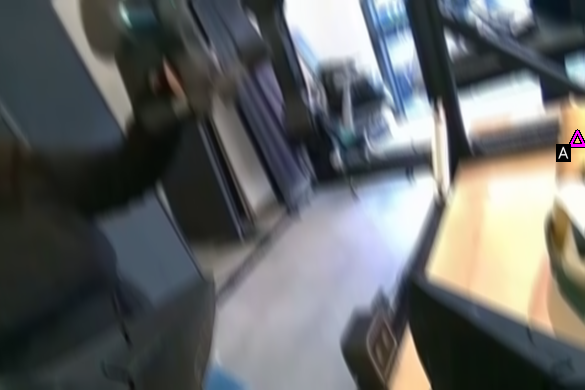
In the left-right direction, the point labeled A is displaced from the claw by 18.2 cm right.
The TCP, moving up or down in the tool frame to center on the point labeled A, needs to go 1.7 cm up.
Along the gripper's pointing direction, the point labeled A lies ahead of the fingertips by 16.3 cm.
